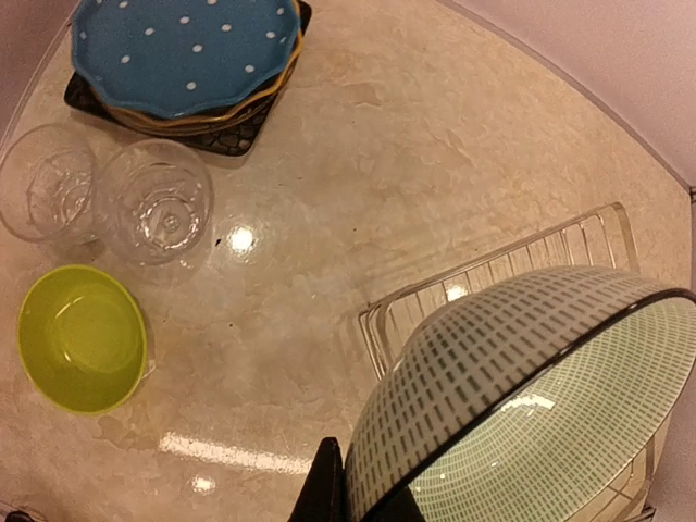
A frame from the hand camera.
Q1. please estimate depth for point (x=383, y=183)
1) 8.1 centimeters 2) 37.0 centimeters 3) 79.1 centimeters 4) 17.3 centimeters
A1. 2) 37.0 centimeters

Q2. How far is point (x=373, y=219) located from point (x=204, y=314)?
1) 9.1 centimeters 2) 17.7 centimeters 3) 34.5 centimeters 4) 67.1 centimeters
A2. 2) 17.7 centimeters

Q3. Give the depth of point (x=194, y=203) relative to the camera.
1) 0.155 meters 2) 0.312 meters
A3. 2) 0.312 meters

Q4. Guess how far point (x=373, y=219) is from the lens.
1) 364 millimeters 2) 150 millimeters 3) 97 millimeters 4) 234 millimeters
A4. 1) 364 millimeters

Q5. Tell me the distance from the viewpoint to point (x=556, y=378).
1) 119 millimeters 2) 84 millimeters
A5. 1) 119 millimeters

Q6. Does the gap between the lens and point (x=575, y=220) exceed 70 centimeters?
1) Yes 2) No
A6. 2) No

